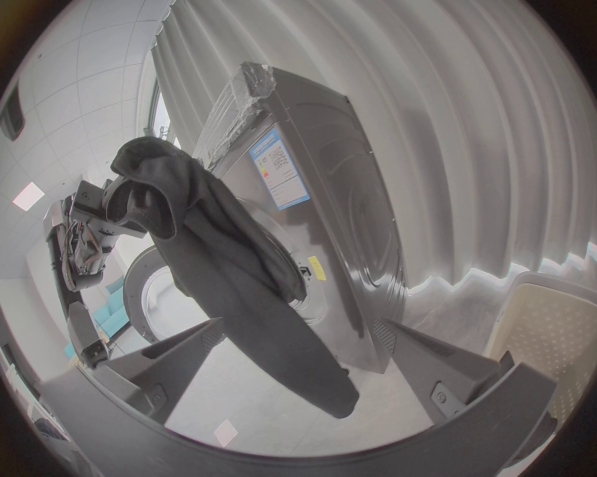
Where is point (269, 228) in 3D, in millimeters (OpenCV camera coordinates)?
(-60, -20, 320)

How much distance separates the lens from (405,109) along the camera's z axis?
37.4cm

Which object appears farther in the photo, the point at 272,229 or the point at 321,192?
the point at 272,229

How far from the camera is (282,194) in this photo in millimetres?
244

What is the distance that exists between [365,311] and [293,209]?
0.24m

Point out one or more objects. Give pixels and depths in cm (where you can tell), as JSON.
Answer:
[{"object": "machine", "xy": [336, 199], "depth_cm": 24.8}, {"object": "garment", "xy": [236, 261]}, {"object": "basket", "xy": [548, 329]}]

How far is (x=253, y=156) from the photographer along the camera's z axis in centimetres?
23.3

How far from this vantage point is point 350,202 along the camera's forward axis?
282mm

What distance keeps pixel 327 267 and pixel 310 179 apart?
14.6 cm

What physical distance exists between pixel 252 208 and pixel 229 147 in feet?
0.40

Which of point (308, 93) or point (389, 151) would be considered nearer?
point (308, 93)

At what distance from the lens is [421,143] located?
0.40 m

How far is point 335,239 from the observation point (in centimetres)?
23.8

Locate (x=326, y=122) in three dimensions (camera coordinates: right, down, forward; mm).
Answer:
(55, -229, 275)

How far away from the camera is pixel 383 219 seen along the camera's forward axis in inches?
16.75

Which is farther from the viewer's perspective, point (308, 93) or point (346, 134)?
point (346, 134)

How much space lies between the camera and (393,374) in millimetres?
380

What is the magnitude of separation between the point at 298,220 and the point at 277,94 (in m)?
0.20
